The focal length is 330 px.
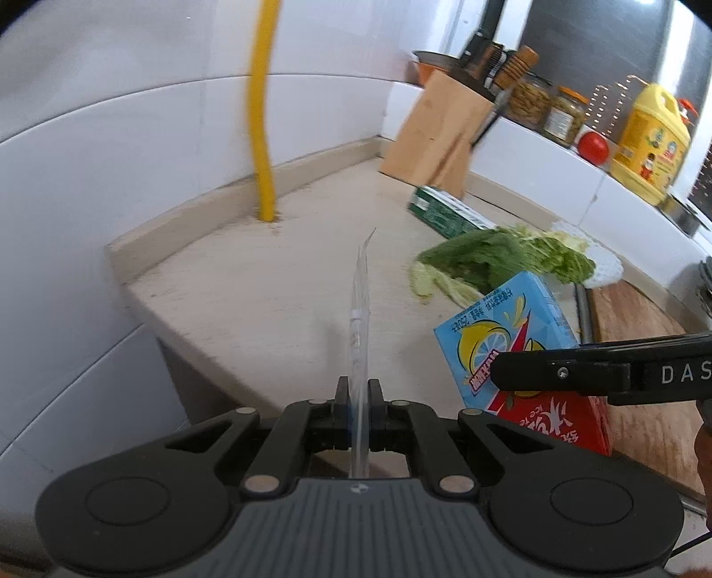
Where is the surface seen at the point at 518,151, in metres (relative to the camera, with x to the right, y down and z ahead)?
(0.300, -0.293, 0.527)

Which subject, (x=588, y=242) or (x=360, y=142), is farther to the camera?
(x=360, y=142)

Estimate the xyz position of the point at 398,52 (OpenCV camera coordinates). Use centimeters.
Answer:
(7.7, -49.4, 50.1)

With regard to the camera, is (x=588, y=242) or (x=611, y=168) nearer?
(x=588, y=242)

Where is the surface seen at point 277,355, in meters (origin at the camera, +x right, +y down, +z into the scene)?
(-0.063, 0.037, 0.246)

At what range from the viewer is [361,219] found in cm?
42.7

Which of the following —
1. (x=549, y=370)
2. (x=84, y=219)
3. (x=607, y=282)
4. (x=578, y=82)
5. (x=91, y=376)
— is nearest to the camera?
(x=549, y=370)

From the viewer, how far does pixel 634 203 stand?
450mm

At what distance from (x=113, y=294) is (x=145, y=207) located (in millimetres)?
92

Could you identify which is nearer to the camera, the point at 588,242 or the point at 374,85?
the point at 588,242

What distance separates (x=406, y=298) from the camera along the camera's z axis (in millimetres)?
327

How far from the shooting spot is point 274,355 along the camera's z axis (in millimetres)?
246

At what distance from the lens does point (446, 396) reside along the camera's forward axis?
25.0 centimetres

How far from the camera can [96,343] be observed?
0.262 m

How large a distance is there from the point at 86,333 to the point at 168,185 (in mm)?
169

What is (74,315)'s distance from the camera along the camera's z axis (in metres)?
0.224

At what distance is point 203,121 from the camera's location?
0.264 metres

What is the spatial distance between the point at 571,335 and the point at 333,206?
358mm

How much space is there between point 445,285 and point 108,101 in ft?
1.196

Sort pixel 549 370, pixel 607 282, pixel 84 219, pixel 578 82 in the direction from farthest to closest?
pixel 578 82, pixel 607 282, pixel 84 219, pixel 549 370

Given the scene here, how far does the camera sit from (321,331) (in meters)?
0.274

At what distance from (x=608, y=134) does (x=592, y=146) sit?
0.421ft

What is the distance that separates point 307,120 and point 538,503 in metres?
0.483
